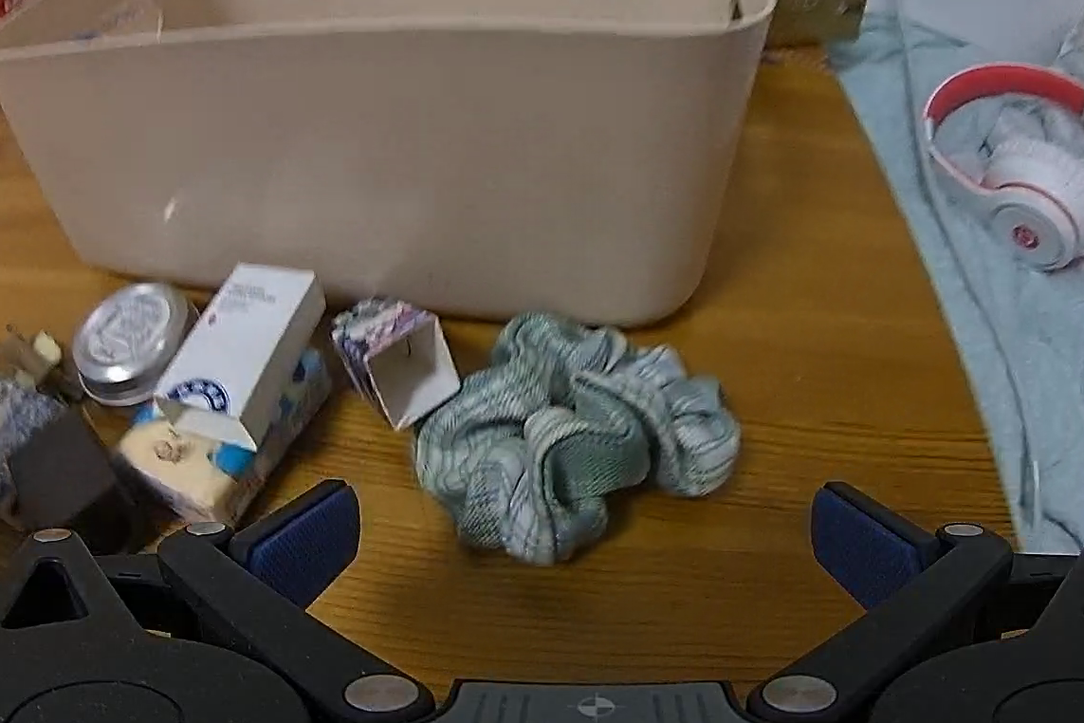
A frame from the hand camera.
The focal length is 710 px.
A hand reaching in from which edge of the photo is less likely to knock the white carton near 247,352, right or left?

right

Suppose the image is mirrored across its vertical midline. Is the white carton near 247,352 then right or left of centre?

right

